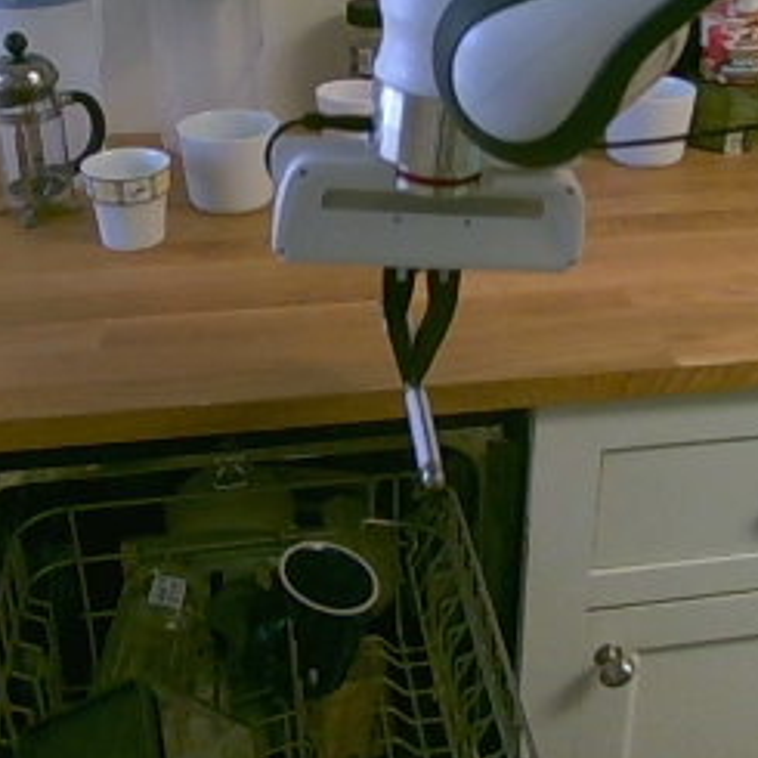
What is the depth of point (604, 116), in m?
0.601
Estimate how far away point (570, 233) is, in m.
0.791
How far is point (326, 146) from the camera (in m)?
0.771
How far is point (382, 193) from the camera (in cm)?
77.6
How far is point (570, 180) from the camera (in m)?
0.770
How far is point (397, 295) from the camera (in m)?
0.817
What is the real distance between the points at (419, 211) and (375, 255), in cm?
4.0
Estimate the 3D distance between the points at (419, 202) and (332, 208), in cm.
5.5
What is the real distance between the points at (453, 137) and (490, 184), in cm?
5.1
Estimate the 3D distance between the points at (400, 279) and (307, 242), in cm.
6.8
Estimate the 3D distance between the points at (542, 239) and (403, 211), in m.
0.092
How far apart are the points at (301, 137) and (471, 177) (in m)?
0.108
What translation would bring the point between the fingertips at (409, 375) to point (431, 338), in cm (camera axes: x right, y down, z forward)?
1.4, -2.7, -2.6
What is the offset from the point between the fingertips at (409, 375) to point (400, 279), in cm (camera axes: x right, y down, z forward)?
-0.7, -6.7, -4.9
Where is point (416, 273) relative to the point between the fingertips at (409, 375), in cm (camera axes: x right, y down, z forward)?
0.3, -7.1, -5.0
